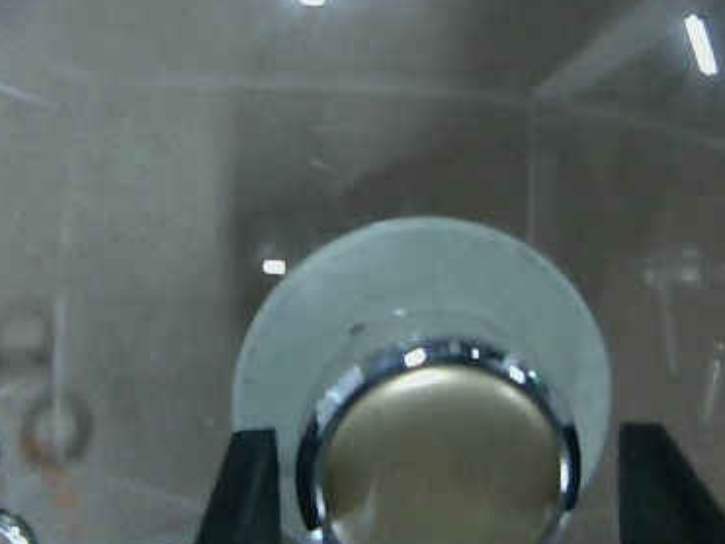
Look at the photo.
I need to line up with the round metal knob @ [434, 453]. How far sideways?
0.3 centimeters to the left.
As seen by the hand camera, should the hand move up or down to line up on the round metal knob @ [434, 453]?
Up.
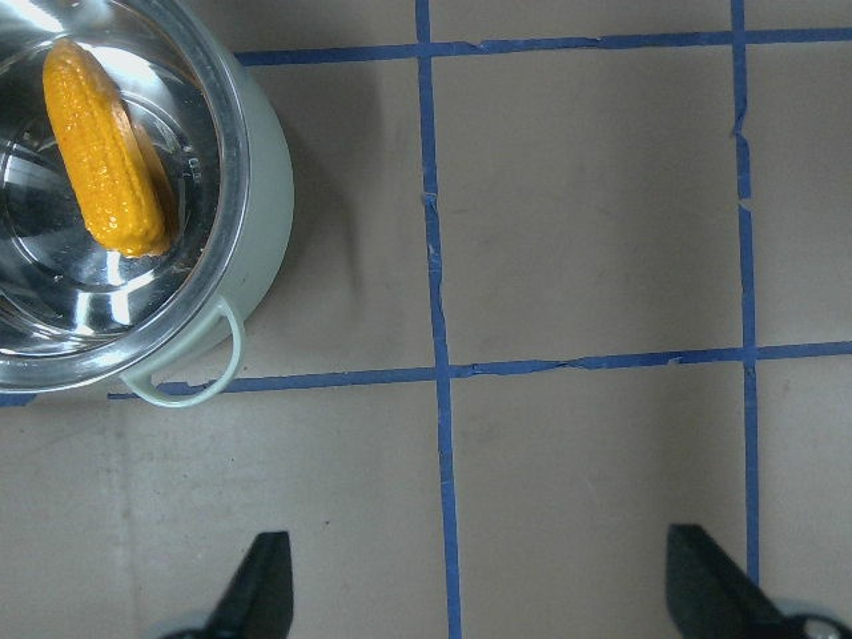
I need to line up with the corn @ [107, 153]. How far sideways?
20.5 centimeters to the left.
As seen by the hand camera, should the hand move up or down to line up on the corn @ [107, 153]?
Up.
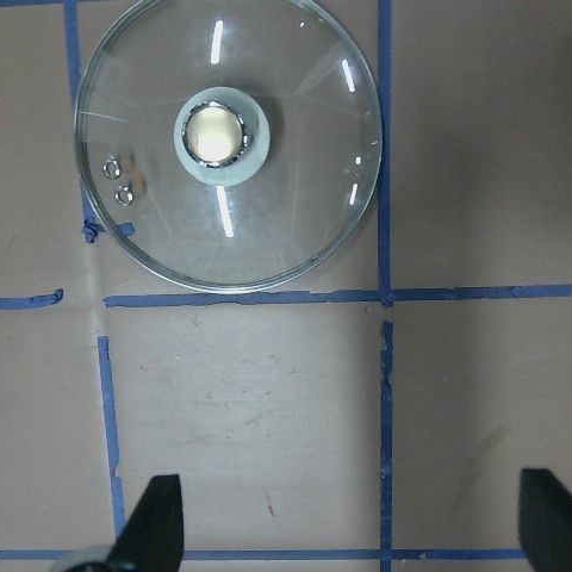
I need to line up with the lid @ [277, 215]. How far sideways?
3.4 centimeters to the left.
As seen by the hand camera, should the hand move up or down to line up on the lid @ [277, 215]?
Up.
